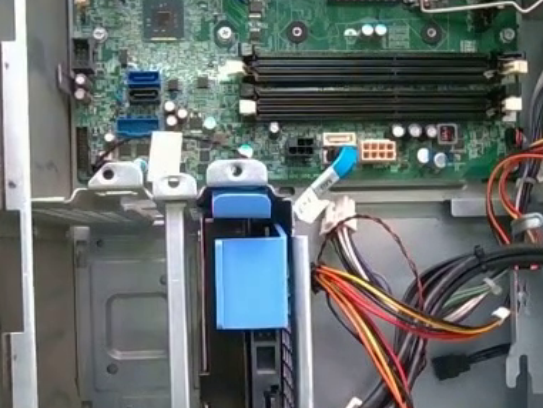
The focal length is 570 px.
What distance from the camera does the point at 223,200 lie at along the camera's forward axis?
155 mm

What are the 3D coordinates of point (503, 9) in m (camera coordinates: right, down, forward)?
(0.127, -0.106, 0.321)

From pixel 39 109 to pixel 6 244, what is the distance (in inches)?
4.73

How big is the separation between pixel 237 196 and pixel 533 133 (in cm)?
22.2

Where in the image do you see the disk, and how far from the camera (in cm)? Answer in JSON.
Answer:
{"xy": [252, 325], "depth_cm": 15.9}

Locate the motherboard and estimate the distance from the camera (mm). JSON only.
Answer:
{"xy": [305, 13], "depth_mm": 314}

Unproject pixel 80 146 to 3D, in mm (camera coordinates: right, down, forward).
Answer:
(-99, -30, 292)

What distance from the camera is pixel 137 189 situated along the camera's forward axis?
15.8 centimetres

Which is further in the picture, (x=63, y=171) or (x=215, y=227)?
(x=63, y=171)

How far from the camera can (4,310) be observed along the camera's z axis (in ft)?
0.463

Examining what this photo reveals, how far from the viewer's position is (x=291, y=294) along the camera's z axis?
17.2cm

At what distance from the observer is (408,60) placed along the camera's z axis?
0.313 meters

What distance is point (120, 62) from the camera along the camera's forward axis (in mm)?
297

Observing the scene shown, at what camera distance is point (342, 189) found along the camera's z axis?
1.048 feet

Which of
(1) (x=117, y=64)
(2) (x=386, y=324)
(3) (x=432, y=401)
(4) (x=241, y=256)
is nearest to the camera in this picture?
(4) (x=241, y=256)

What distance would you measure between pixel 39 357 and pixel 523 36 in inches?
12.26

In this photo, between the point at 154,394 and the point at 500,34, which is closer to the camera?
the point at 154,394

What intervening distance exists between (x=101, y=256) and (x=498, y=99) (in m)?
0.229

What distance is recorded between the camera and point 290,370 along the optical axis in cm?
16.9
